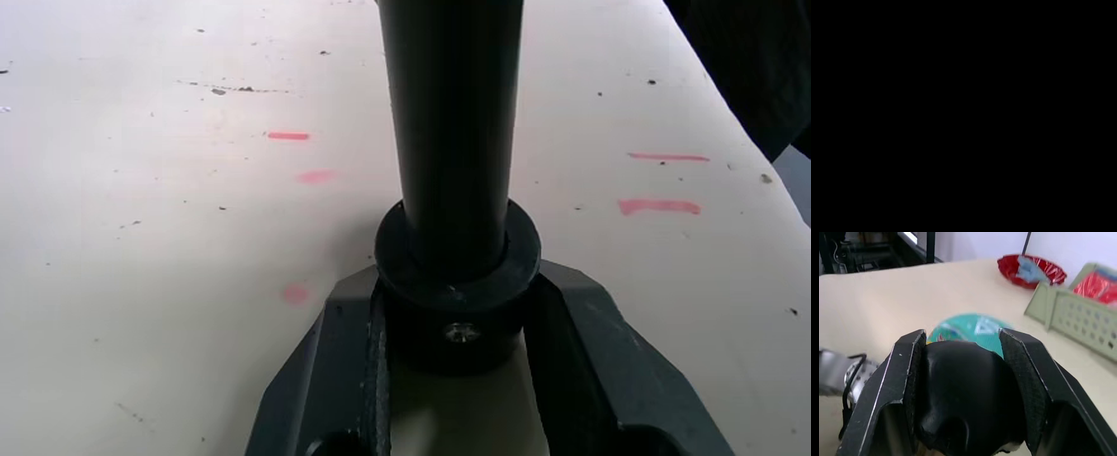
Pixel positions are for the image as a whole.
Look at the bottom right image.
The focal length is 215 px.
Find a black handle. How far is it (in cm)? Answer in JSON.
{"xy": [966, 395], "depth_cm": 6.7}
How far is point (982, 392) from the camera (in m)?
0.069
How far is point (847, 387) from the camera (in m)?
0.288
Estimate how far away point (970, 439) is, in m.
0.061
